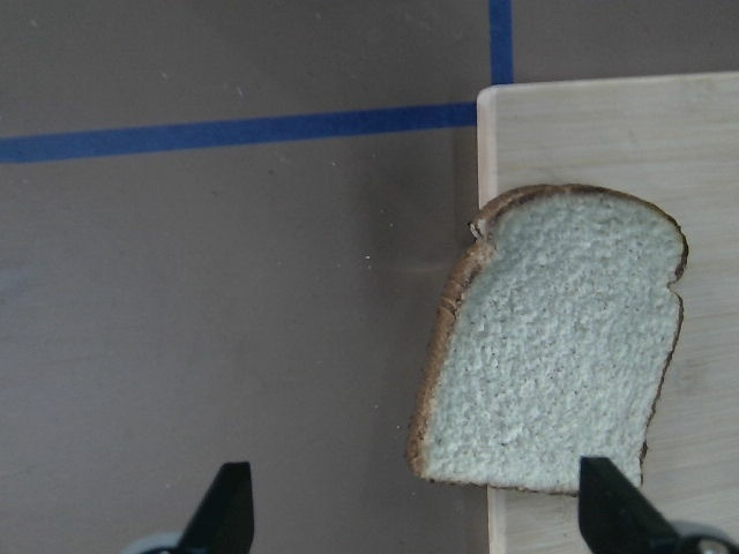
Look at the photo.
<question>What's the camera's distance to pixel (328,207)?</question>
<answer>Somewhere near 22.4 cm.</answer>
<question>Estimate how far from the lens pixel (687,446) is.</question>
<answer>I'd say 26.4 cm.</answer>
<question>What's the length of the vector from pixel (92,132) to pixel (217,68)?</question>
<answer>Around 5.3 cm, point to point.</answer>
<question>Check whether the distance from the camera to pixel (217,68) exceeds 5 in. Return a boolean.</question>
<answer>True</answer>
